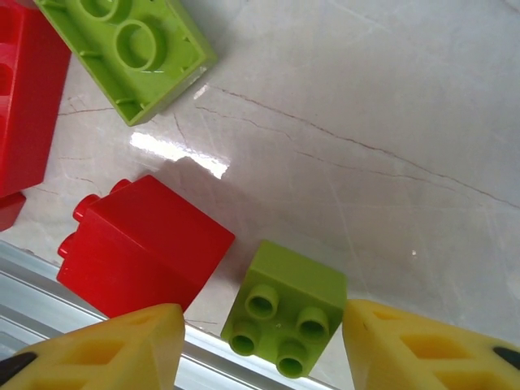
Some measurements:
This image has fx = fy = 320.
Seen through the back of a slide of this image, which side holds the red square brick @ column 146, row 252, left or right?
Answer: Right
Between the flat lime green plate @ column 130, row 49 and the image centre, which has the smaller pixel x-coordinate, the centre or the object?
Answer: The object
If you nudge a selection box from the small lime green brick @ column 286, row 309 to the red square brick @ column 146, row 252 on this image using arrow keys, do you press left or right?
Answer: Left
